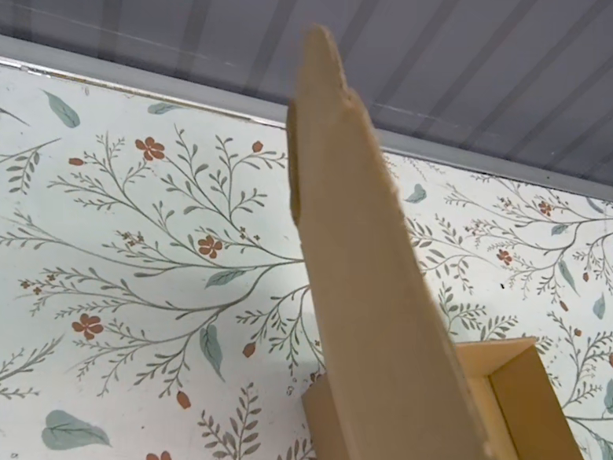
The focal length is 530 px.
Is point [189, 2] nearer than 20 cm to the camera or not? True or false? false
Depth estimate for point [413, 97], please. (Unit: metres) ~0.480 m
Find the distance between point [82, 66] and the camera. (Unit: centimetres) ~36.8 cm
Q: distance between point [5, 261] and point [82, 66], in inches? ~5.8 in
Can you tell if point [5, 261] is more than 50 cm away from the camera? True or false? false
